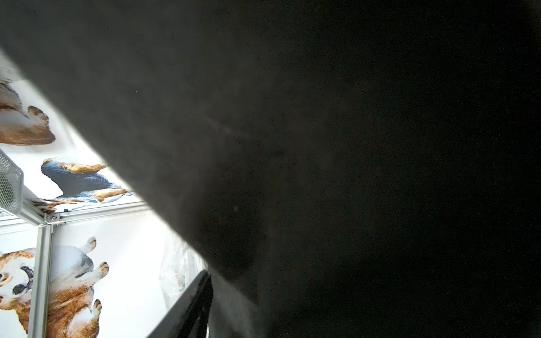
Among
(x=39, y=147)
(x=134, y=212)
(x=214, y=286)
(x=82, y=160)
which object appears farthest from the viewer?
(x=134, y=212)

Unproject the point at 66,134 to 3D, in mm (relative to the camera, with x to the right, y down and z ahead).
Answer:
(-409, -73, 394)

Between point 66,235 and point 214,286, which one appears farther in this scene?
point 66,235

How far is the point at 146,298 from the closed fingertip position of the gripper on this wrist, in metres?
0.833

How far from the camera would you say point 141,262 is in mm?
733

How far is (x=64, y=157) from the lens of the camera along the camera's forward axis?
0.448m

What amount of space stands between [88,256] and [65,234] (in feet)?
0.351

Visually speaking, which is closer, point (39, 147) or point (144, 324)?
point (39, 147)

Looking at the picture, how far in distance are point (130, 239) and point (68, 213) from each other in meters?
0.218

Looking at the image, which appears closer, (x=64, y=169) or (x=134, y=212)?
(x=64, y=169)

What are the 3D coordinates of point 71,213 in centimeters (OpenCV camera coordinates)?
(-68.6, 14.1, 68.0)

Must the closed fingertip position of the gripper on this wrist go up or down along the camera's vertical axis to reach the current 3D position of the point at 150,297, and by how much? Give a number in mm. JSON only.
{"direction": "down", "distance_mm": 385}

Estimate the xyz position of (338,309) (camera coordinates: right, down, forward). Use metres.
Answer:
(0.037, 0.062, 0.091)

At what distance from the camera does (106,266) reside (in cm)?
68.2

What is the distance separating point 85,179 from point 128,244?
0.312 m

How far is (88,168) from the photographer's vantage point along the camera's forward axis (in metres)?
0.511

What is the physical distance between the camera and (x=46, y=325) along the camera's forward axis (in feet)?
1.859

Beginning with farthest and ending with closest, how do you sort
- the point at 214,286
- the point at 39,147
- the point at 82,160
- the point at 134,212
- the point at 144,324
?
the point at 134,212 > the point at 144,324 > the point at 82,160 > the point at 39,147 > the point at 214,286

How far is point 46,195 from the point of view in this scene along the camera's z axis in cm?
55.0

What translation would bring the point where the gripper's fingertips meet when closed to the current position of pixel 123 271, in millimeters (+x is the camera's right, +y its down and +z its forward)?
(-514, 294, 604)

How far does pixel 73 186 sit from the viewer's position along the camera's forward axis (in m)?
0.558

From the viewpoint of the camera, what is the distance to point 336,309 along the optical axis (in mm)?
92

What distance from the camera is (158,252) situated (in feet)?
2.529

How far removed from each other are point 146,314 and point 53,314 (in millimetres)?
259

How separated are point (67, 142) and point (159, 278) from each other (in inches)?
21.91

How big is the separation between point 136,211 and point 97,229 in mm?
134
